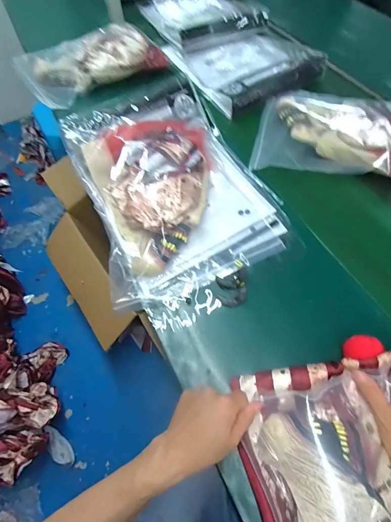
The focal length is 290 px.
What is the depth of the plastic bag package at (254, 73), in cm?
81.6
